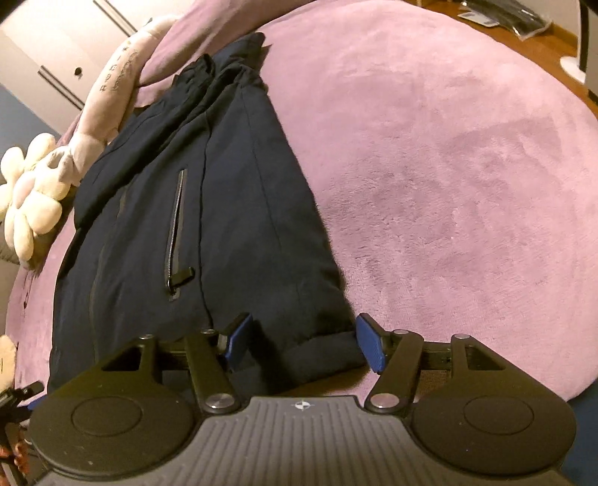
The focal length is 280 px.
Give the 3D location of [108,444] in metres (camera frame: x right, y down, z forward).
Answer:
(-0.037, 0.037, 0.035)

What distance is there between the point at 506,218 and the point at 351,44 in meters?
0.293

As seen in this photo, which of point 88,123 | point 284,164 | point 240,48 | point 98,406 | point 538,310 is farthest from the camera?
point 88,123

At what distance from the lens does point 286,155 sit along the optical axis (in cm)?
21.4

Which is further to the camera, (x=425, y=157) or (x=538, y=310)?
(x=425, y=157)

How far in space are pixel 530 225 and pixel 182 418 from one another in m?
0.181

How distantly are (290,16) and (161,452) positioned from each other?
0.730 metres

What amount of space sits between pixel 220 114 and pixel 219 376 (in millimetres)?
324

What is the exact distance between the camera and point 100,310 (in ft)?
0.807

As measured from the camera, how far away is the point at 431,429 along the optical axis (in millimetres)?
44

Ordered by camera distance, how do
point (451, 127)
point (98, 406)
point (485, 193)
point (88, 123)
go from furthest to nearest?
point (88, 123), point (451, 127), point (485, 193), point (98, 406)

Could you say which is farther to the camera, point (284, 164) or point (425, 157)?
point (284, 164)

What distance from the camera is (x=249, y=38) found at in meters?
0.370

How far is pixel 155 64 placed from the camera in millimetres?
562

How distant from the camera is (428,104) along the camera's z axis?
0.181m

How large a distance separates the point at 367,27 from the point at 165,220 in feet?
1.206

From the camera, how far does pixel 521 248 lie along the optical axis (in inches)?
4.69

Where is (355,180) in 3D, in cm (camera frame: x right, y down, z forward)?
(3.7, -5.1, 18.5)

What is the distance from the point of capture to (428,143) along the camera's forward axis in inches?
6.65

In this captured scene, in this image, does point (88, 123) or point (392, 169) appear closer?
point (392, 169)

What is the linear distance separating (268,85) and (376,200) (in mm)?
256

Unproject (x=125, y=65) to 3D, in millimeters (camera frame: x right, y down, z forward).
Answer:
(-516, -555, 548)

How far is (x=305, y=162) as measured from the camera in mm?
213
